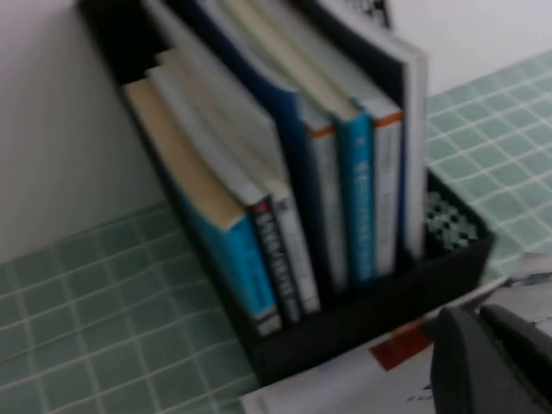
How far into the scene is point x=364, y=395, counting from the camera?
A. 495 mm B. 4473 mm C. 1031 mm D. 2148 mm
A
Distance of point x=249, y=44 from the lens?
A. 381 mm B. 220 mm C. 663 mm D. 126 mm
A
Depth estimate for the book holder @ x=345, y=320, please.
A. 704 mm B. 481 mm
B
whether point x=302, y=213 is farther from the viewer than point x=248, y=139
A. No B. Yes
B
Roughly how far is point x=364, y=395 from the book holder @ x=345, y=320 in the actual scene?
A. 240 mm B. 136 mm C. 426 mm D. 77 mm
D
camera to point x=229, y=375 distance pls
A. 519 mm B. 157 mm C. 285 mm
A
